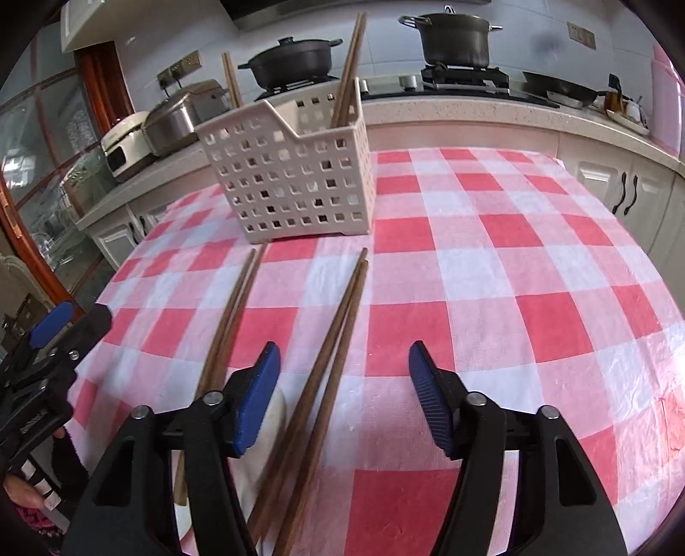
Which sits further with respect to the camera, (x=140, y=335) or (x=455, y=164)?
(x=455, y=164)

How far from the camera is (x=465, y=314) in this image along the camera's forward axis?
0.559ft

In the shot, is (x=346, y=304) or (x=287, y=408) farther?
(x=346, y=304)

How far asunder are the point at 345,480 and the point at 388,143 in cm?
48.2

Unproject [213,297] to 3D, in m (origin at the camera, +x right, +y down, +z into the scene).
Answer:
(-0.128, 0.014, 0.237)

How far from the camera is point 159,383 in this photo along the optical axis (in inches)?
6.86

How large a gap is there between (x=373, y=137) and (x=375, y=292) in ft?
1.139

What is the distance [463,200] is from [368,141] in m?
0.240

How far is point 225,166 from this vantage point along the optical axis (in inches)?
8.54

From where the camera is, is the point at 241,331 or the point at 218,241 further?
the point at 218,241

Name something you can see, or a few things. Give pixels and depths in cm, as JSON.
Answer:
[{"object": "white caddy", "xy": [291, 180], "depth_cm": 22.2}]

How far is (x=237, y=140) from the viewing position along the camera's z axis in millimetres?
196

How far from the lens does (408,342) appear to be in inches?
6.53

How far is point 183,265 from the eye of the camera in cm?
29.6

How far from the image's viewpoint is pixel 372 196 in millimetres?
277

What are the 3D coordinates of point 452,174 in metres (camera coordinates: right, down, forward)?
(0.152, -0.152, 0.328)

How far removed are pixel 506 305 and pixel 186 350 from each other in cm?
26.1

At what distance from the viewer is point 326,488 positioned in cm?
11.0
